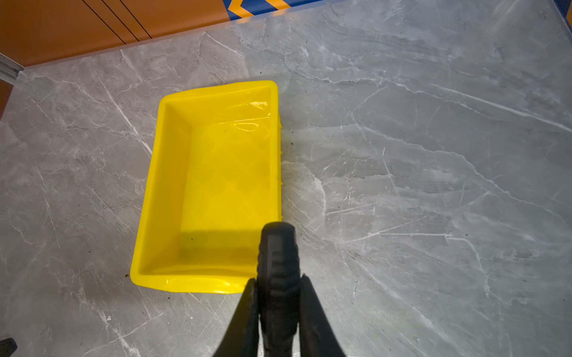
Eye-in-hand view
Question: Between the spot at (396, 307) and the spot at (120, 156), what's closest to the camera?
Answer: the spot at (396, 307)

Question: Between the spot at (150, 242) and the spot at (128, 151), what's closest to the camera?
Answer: the spot at (150, 242)

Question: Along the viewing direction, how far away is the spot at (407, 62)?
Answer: 32.2 centimetres

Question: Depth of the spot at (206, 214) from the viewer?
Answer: 31.4 centimetres

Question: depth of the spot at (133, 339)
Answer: 28.9 centimetres

